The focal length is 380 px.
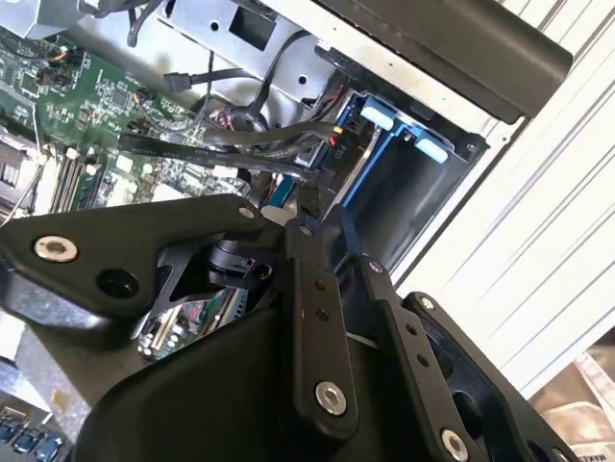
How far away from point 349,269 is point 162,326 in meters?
0.34

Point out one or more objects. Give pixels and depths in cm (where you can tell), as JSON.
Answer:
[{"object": "motherboard", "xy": [107, 88], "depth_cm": 32.3}, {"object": "disk", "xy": [361, 168]}]

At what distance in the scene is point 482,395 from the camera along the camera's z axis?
0.297ft

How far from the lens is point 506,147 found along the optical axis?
0.17 meters

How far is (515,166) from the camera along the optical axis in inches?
13.39

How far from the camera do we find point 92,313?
62 mm

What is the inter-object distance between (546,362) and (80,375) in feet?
1.59

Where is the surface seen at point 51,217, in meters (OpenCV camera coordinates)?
(-0.049, -0.002, 0.072)

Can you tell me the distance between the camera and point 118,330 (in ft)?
0.21

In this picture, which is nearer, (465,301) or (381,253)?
(381,253)

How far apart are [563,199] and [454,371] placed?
321 mm

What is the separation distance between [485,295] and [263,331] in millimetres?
369

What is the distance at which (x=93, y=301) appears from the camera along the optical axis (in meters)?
0.06

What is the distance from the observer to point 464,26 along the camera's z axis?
0.15 metres

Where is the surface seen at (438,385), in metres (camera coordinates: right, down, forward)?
(0.027, 0.031, 0.076)

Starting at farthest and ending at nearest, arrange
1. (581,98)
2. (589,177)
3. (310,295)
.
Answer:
(589,177) > (581,98) > (310,295)

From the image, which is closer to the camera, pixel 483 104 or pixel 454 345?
pixel 454 345

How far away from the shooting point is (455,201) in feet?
0.61
